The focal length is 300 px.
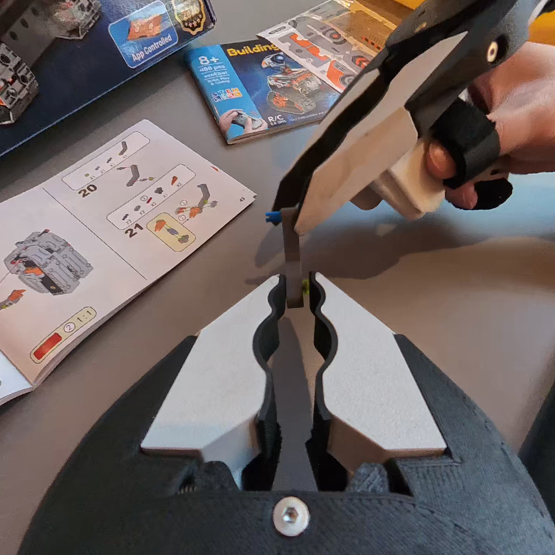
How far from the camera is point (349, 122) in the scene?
173mm

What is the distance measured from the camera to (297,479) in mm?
152

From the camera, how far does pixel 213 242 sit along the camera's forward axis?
223 mm

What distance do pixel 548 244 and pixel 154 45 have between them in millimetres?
347

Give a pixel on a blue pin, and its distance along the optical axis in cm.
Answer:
(272, 216), 17.3 cm

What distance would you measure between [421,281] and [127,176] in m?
0.232

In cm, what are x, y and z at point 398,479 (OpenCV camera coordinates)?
(2.4, 4.0, 5.5)

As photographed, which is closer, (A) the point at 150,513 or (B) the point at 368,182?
(A) the point at 150,513

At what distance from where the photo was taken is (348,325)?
9.7cm

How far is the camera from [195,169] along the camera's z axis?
254mm

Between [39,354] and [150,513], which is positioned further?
[39,354]

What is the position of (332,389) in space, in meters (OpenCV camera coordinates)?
(0.014, 0.029, 0.074)

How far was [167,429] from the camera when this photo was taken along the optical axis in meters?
0.067

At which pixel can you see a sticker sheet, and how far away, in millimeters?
(330, 39), 334 millimeters

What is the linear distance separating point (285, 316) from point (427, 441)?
0.455 feet

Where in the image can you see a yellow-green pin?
(306, 287)

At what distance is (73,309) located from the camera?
19.2 centimetres

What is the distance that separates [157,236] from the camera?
8.81 inches

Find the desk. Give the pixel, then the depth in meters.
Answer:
[448, 314], 0.193 meters

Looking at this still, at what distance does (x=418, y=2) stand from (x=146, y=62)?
301 millimetres

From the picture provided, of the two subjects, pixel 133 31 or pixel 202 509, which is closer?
pixel 202 509
